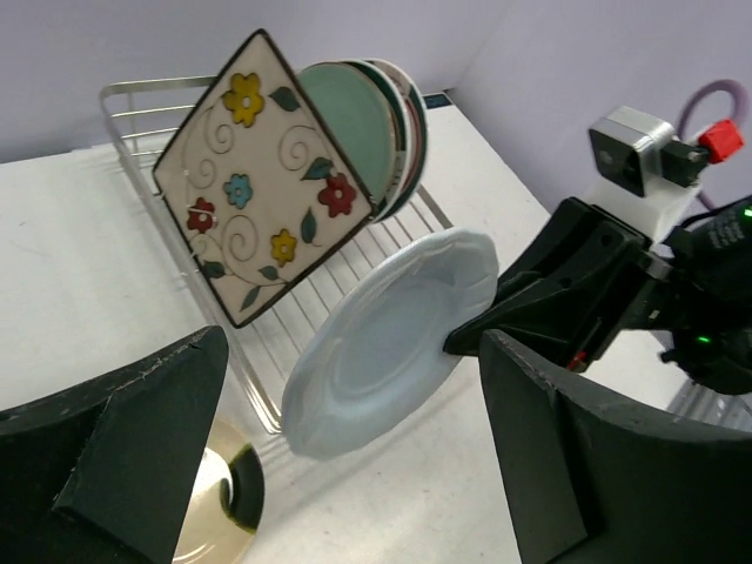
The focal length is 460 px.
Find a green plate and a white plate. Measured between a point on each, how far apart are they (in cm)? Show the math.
Green plate: pixel (350, 105), depth ≈ 50.9 cm
White plate: pixel (374, 363), depth ≈ 24.8 cm
Offset in the image plane ≈ 24.3 cm
Depth offset = 50.9 − 24.8 = 26.1 cm
Straight-line distance = √(offset in the image plane² + depth offset²) = √(24.3² + 26.1²) = 35.7 cm
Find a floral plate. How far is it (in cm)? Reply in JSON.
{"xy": [262, 190], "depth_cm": 44.5}
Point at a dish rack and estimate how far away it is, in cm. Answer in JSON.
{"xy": [145, 111], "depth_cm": 50.7}
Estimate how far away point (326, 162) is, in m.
0.40
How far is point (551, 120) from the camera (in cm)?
85.2
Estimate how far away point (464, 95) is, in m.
0.96
